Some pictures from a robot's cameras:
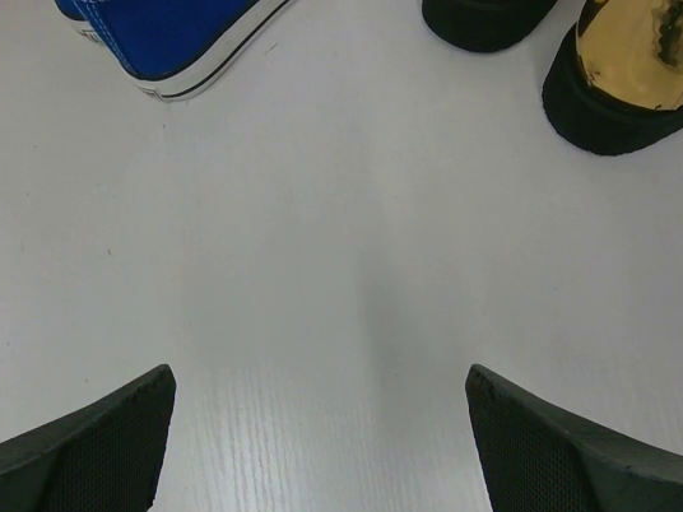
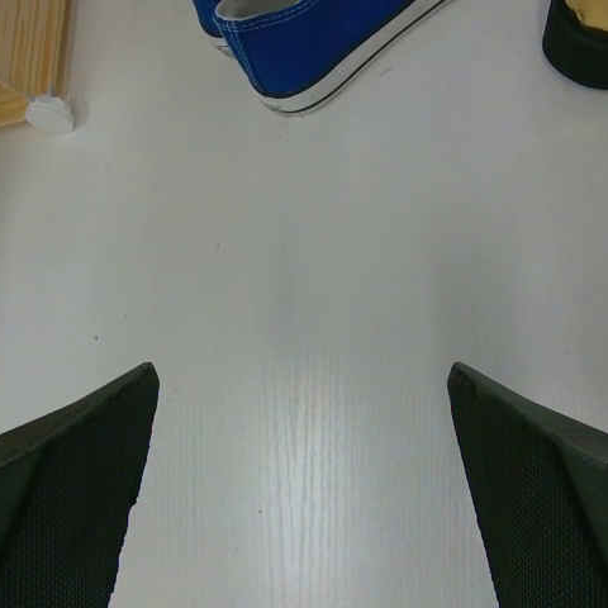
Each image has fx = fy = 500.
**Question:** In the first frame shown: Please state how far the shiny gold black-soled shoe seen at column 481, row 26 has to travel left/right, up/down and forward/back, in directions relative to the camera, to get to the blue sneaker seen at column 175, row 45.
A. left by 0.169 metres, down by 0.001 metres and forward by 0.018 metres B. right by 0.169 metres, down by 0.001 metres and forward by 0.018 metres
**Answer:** A. left by 0.169 metres, down by 0.001 metres and forward by 0.018 metres

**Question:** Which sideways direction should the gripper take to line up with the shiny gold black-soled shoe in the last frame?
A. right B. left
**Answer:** A. right

